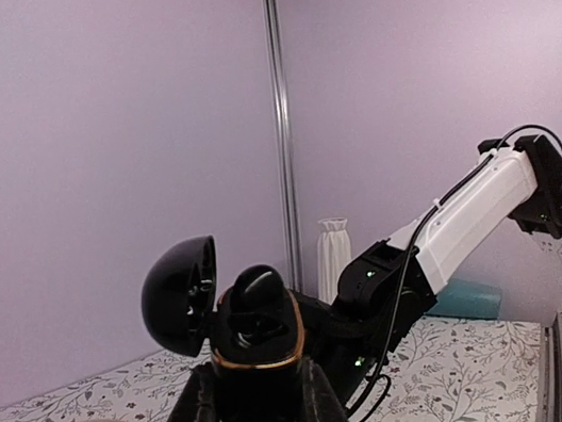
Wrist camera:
1. How far is the surface at <453, 227> from me, looking through this camera?
31.3 centimetres from the camera.
2. How far is the surface at <389, 268> from me, looking through this camera?
29.8 centimetres from the camera.
3. How far is the surface at <259, 149> from me, looking through this camera?
98.3 centimetres from the camera.
4. How far is the surface at <191, 321> from me, looking through this camera?
7.8 centimetres from the camera.
5. How far is the surface at <233, 125> from me, looking through this camera?
90.9 centimetres from the camera.
6. How far is the surface at <366, 61> from me, looking through this camera?
86.5 centimetres from the camera.
7. Distance of the surface at <49, 163> from the lens?
I'd say 54.8 centimetres.
